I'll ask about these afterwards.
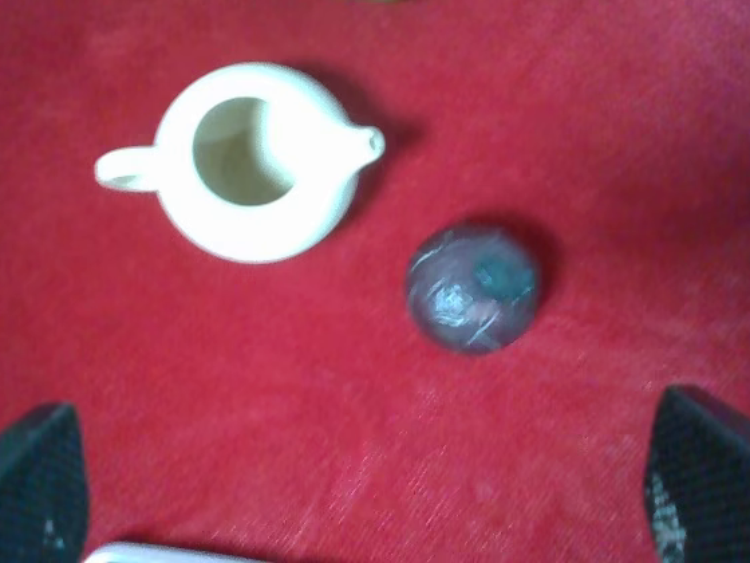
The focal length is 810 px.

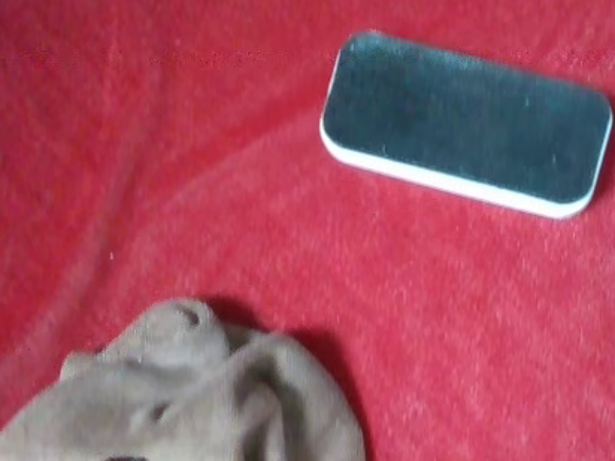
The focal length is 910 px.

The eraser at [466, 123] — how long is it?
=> 12.8 cm
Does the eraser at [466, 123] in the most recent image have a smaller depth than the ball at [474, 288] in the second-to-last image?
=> no
